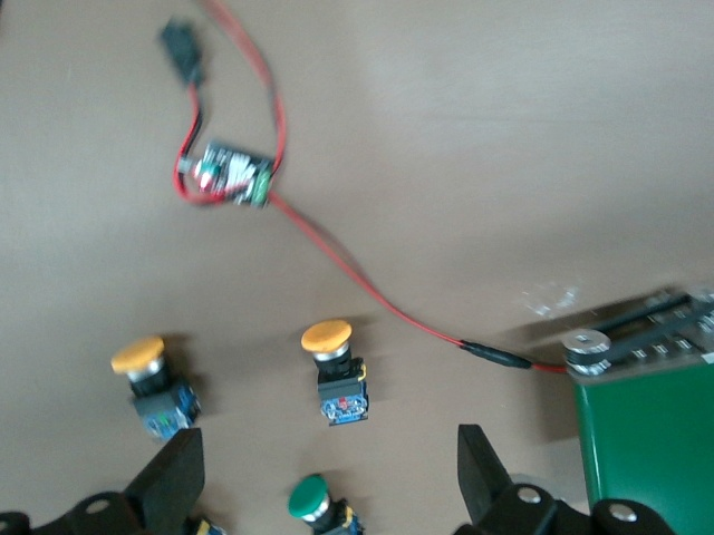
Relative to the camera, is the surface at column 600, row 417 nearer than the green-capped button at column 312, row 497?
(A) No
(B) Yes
(B)

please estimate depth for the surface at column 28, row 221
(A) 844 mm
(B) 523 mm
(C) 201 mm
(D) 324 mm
(D)

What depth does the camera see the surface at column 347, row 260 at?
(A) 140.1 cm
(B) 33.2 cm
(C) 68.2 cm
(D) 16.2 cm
(B)

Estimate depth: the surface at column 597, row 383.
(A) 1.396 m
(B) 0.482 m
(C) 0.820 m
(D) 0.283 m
(D)

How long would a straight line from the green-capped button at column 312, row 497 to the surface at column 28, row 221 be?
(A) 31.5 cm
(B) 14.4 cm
(A)

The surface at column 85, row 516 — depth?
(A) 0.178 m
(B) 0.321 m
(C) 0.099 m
(C)

